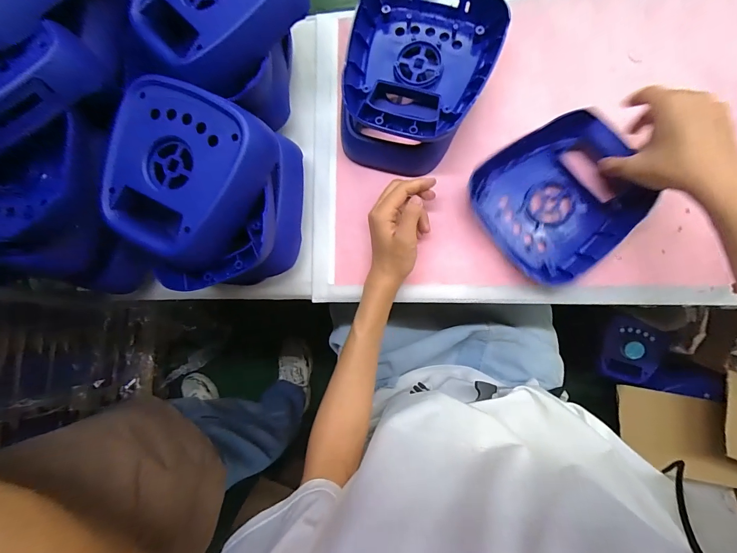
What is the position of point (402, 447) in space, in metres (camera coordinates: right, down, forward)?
(0.036, 0.178, 0.353)

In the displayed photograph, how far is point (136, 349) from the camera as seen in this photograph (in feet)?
3.986

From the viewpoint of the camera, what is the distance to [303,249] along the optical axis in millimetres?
458

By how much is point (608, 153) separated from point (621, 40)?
168 mm

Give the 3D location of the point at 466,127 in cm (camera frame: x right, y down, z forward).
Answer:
(12.9, -19.6, 44.3)

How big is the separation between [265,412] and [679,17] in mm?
1002

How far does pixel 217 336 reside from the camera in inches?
50.30

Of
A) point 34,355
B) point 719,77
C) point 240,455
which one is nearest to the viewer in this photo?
point 719,77

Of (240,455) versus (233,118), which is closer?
(233,118)

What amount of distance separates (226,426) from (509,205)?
2.149 feet

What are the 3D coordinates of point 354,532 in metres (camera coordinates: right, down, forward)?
(-0.010, 0.192, 0.253)

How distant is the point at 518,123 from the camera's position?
0.442 m

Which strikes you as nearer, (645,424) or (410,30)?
(410,30)

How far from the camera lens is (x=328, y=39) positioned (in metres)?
0.481

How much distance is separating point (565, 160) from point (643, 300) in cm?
19.3

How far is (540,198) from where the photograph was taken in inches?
16.34

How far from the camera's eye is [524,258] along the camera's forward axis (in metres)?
0.414

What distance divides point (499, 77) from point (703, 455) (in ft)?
3.030

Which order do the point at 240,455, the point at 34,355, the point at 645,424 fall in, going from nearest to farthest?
the point at 240,455 < the point at 645,424 < the point at 34,355

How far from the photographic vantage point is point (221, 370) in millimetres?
1306

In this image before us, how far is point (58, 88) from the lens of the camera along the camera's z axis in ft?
1.076

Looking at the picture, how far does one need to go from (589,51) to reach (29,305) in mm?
1299

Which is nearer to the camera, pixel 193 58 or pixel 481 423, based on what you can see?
pixel 193 58
